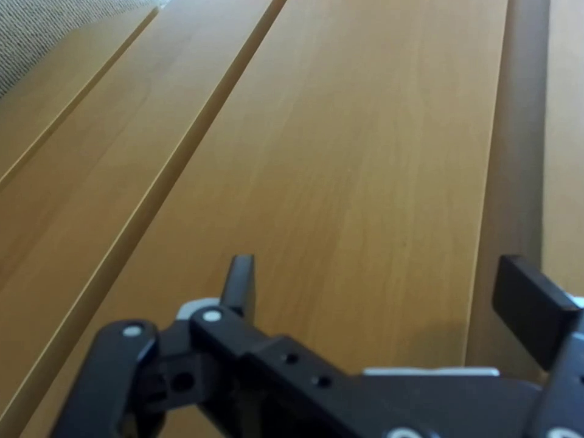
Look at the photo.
Prompt: Please compute the straight-line distance between the top drawer seen at x=368, y=182 and point x=332, y=45. Measure in meters. Tell me briefly.
Response: 0.161 meters or so.

Prompt: How far off is point x=474, y=163 from point x=549, y=347? Measure in meters. Tell me briefly.
Response: I'd say 0.111 meters.

Prompt: the top drawer seen at x=368, y=182 further than 0.4 meters from cam
True or false?
Response: False

